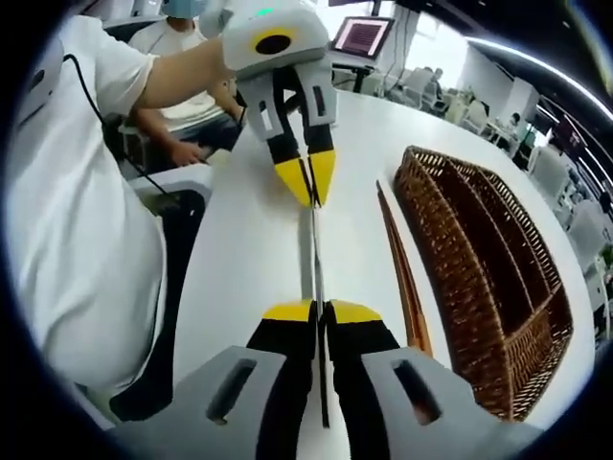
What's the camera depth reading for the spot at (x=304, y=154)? approximately 25.7cm
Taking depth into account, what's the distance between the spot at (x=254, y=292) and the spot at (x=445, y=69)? approximately 426.7cm
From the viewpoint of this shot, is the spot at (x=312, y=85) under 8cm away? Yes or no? no
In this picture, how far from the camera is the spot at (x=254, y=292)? approximately 12.5cm
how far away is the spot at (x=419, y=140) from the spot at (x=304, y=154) approximately 28.5cm
